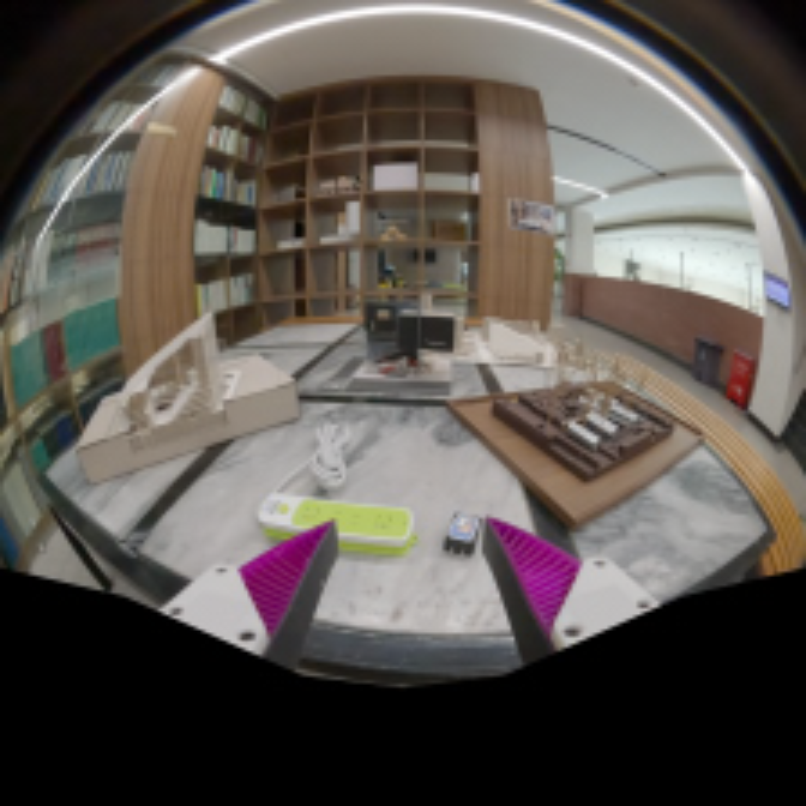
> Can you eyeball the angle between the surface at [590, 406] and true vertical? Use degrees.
approximately 86 degrees
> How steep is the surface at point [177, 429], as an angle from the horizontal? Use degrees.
approximately 87 degrees
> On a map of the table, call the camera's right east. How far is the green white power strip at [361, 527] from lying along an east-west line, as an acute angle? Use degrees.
approximately 4 degrees
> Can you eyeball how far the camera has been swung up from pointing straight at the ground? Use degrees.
approximately 66 degrees
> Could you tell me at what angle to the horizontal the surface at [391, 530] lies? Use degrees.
approximately 3 degrees
